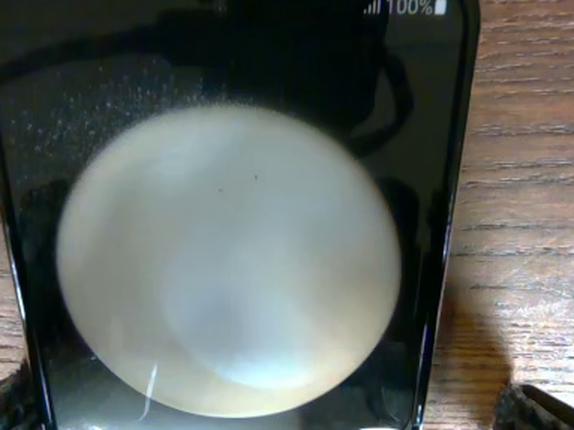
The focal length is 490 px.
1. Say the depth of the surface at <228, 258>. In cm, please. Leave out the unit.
7.9
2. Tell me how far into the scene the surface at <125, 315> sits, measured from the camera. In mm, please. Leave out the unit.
82
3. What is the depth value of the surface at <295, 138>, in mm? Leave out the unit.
76
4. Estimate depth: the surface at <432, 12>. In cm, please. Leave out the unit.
7.3
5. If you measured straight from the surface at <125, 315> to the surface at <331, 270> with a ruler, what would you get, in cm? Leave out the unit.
3.6
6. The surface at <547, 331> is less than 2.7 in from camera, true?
no
